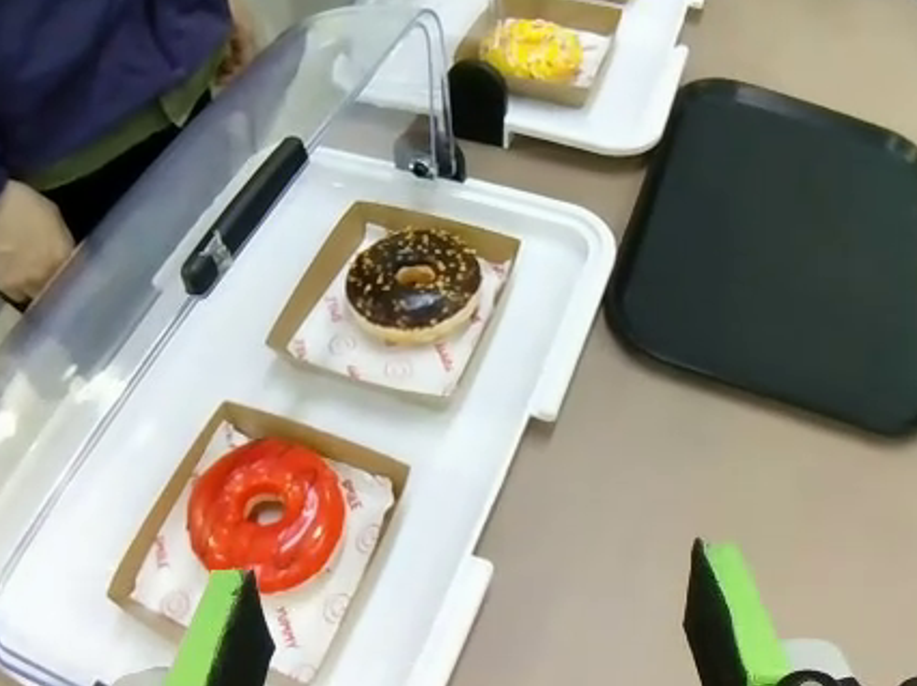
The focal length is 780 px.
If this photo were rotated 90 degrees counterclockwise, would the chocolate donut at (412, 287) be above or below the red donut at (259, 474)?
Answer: Above
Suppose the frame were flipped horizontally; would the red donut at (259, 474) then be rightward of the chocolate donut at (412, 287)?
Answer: Yes
